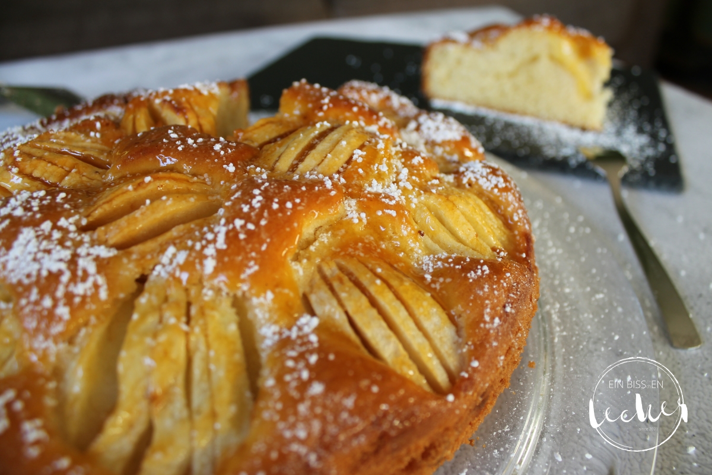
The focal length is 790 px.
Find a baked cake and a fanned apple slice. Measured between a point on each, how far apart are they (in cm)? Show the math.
Baked cake: pixel (523, 71), depth ≈ 47.6 cm
Fanned apple slice: pixel (226, 375), depth ≈ 21.3 cm
Difference across the image ≈ 19.3 cm
Depth difference = 47.6 - 21.3 = 26.3 cm
Straight-line distance = √(difference across the image² + depth difference²) = √(19.3² + 26.3²) = 32.6 cm
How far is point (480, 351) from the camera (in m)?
0.23
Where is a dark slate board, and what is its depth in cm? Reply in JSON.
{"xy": [483, 127], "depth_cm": 44.5}
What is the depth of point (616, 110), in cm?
47.8
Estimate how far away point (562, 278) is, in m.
0.30
